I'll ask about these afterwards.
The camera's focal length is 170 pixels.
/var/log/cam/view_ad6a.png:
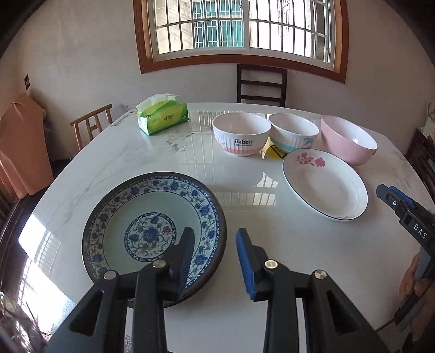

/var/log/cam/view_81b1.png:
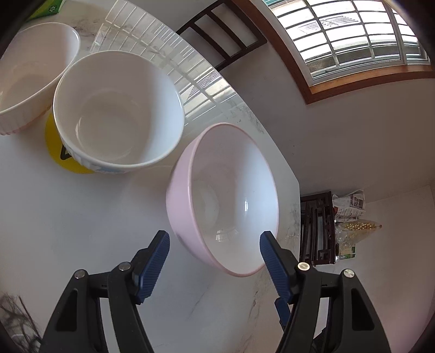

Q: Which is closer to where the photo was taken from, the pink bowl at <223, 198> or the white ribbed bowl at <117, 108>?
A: the white ribbed bowl
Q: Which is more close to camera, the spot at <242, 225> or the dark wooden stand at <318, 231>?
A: the spot at <242, 225>
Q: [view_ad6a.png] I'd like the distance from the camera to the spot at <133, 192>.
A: ~23.2 cm
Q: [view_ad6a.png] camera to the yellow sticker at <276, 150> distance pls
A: ~32.8 cm
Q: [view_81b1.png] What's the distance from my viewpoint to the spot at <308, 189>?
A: ~179.8 cm
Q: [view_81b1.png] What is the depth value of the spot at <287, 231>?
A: ~44.9 cm
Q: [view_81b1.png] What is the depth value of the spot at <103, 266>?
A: ~11.1 cm
